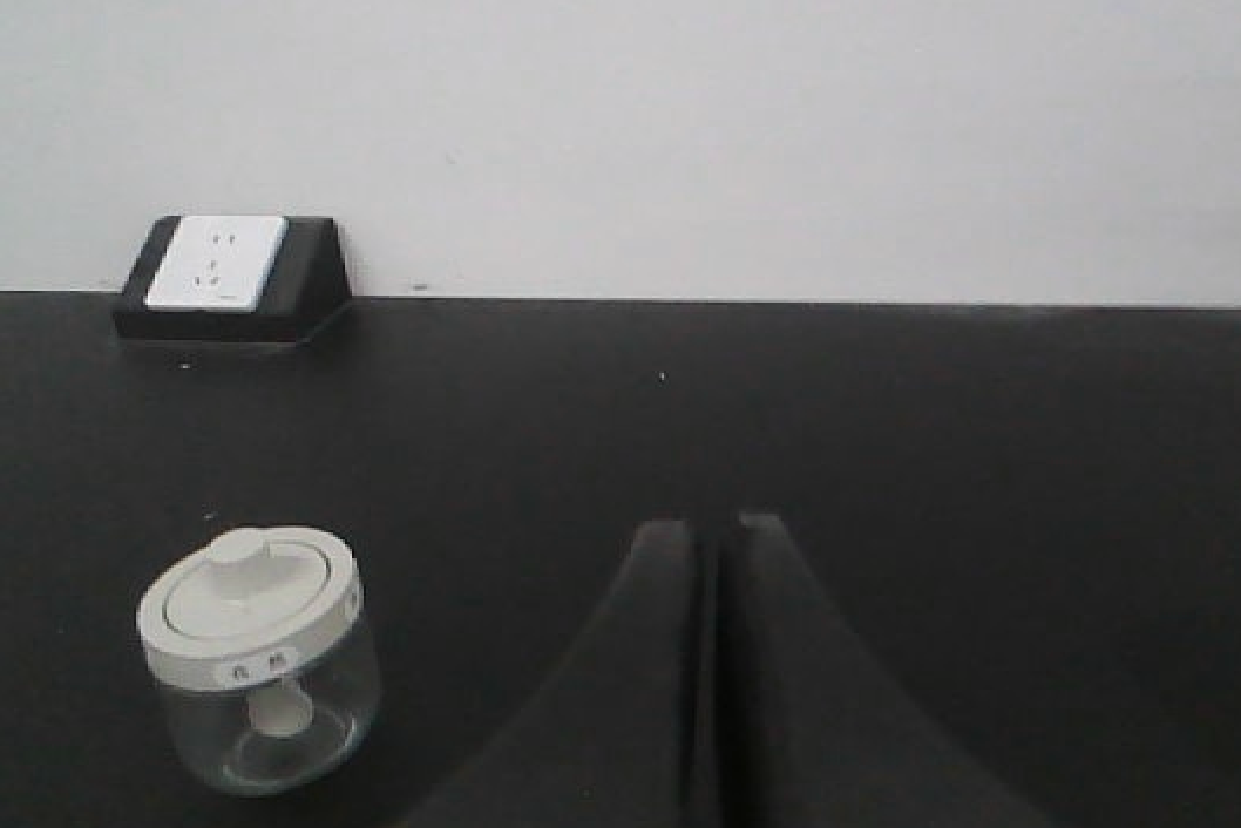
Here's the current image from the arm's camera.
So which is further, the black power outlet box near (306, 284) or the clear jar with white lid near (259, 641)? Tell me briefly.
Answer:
Probably the black power outlet box.
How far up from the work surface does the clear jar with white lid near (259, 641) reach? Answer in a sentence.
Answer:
I'd say 10 centimeters.
